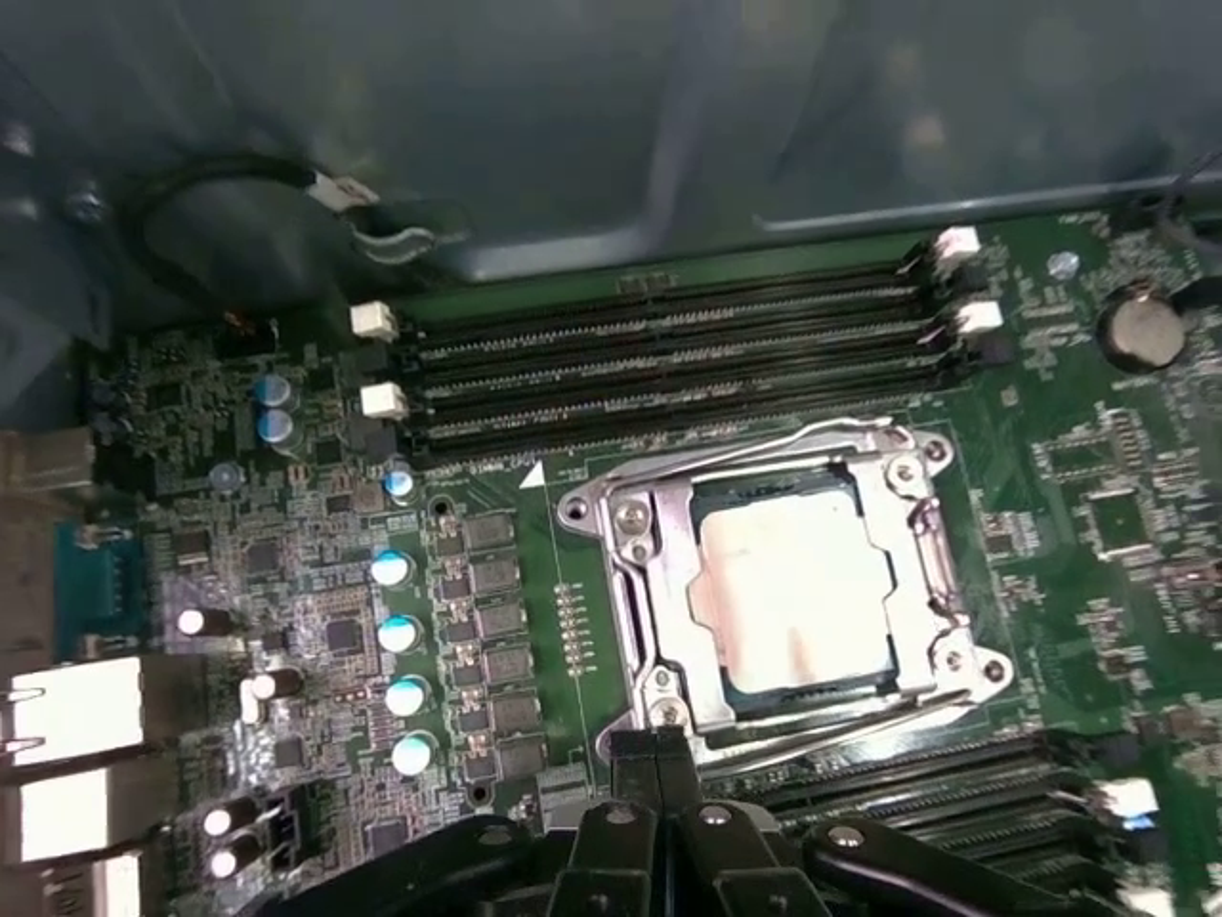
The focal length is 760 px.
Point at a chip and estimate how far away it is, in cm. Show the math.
Position in the image: (489, 530)
Edge pixels: (467, 535), (512, 527)
Apparent size = √((512 - 467)² + (535 - 527)²) = 46 px
Physical size ≈ 1.1 cm
Distance from the camera = focal length · physical size / apparent size = 760 · 1.1 / 46 = 18.2 cm
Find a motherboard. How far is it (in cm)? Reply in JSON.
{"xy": [860, 514], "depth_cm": 18.5}
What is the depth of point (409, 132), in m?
0.143
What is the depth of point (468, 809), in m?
0.169
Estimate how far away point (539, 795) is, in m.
0.171
